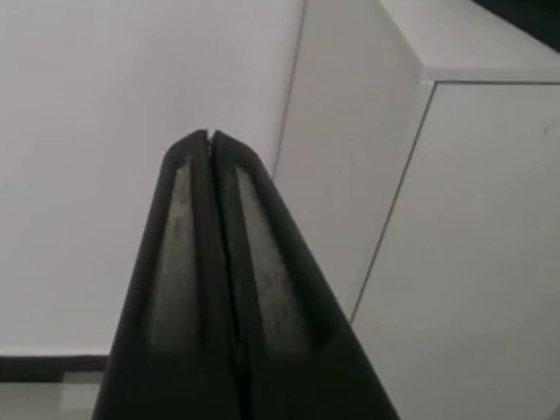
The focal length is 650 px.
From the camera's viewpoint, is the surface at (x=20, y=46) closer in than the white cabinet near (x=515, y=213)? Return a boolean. False
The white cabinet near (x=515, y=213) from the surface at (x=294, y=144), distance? Looks like 0.228 m.
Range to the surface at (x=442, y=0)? About 0.386 m.
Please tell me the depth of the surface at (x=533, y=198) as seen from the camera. Depth: 0.396 m.
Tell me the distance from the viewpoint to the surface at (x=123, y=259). Roughly 0.716 m.
